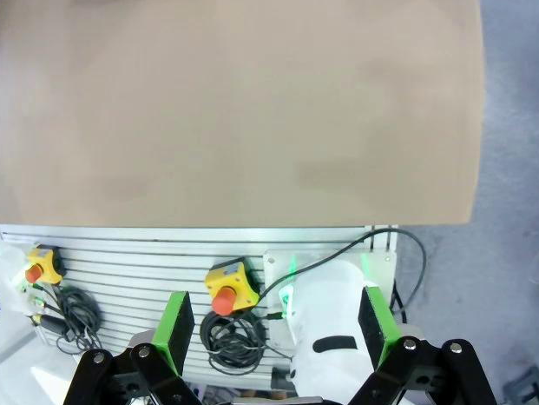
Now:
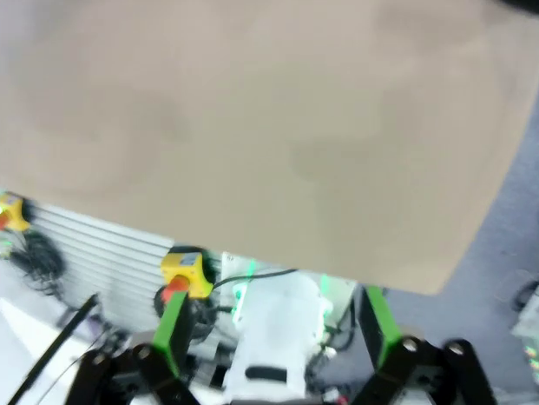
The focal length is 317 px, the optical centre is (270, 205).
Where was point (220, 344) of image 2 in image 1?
[275, 369]
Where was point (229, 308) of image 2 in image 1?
[279, 314]
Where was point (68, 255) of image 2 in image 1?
[105, 304]
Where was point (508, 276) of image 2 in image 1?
[536, 257]
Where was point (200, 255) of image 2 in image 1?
[241, 264]
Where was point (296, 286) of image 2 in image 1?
[339, 271]
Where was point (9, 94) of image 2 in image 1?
[48, 121]
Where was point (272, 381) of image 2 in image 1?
[343, 349]
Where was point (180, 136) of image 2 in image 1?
[217, 118]
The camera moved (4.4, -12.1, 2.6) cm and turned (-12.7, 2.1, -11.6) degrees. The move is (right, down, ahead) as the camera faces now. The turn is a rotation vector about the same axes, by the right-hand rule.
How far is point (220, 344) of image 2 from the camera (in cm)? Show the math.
In image 1: (275, 369)
Lens distortion: too large to triangulate
Depth by eye ≈ 70.9 cm
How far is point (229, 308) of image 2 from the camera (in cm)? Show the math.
In image 1: (279, 314)
Lens distortion: small
With the camera's turn undone = (279, 314) rotated by (12.7, -2.1, 11.6) degrees = (253, 239)
Disparity in y = 239 − 308 = -69 px
Pixels from centre = 239 − 205 = 34 px
Depth = (focal length × move down − pixels from centre × move ahead) ÷ disparity = (317 × (-12.1) − 34 × 2.6) ÷ (-69) = (-3835.7 − 88.4) ÷ (-69) = -3924.1 ÷ (-69) = 56.9 cm
